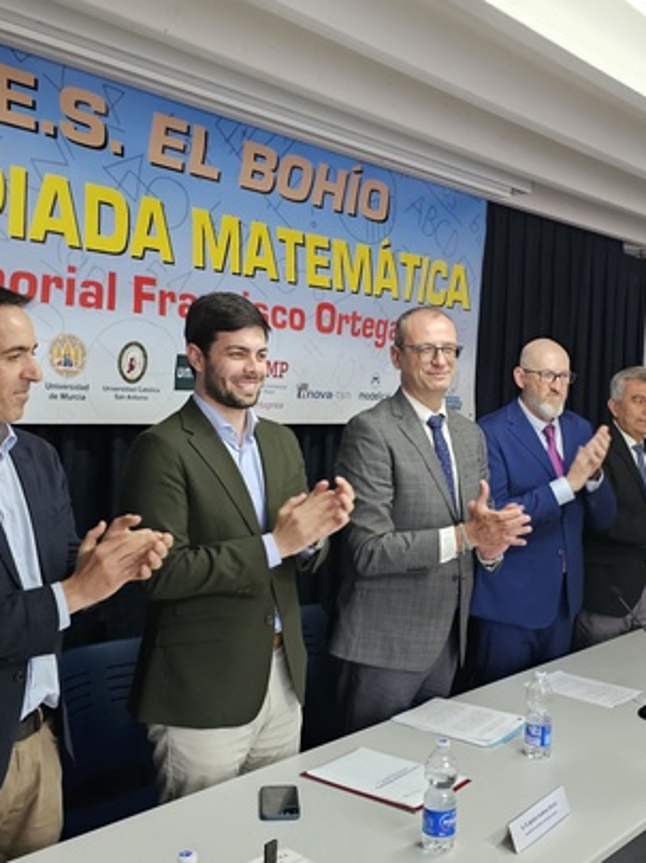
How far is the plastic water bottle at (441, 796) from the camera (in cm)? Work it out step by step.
Edge pixels: (440, 737), (437, 855)
True size: about 21.7 cm
Size in the image = sqrt((440 - 437)^2 + (855 - 737)^2) = 118 px
Focal length: about 920 px
Distance = focal length * true size / size in the image = 920 * 21.7 / 118 = 169.2 cm
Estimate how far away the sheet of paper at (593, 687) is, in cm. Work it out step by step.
Edge pixels: (546, 675), (639, 698)
True size: about 27.9 cm
Size in the image = sqrt((639 - 546)^2 + (698 - 675)^2) = 96 px
Distance = focal length * true size / size in the image = 920 * 27.9 / 96 = 267.4 cm
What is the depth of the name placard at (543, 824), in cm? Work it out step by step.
Edge pixels: (510, 841), (567, 796)
True size: about 14.0 cm
Size in the image = sqrt((567 - 510)^2 + (841 - 796)^2) = 73 px
Distance = focal length * true size / size in the image = 920 * 14.0 / 73 = 176.4 cm
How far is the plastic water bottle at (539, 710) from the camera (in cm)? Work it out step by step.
Edge pixels: (537, 671), (537, 759)
True size: about 20.8 cm
Size in the image = 759 - 671 = 88 px
Distance = focal length * true size / size in the image = 920 * 20.8 / 88 = 217.5 cm
